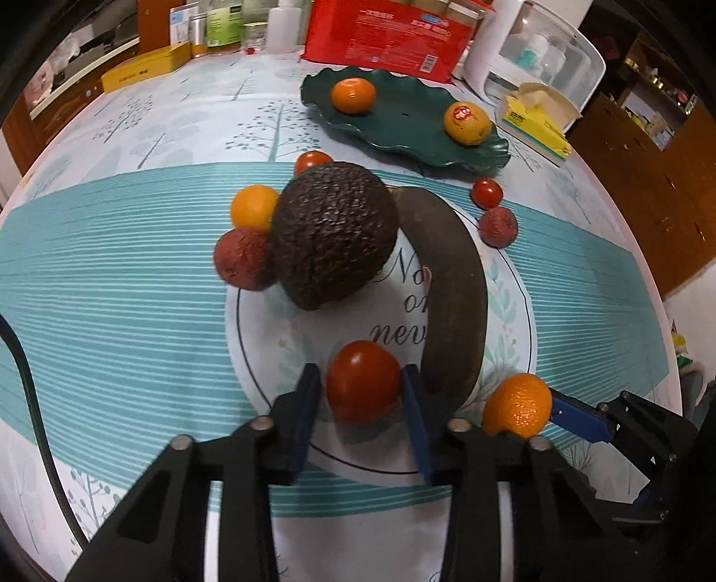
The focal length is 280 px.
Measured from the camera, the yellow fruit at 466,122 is twenty-two centimetres away.
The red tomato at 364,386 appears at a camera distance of eleven centimetres.
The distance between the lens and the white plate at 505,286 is eighteen centimetres.
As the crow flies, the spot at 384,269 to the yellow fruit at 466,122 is twenty centimetres.
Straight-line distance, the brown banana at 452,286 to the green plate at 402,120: twenty-two centimetres.
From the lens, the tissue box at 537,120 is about twenty-nine centimetres away.
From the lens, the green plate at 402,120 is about twenty-five centimetres away.
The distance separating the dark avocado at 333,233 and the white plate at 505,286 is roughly fourteen centimetres.
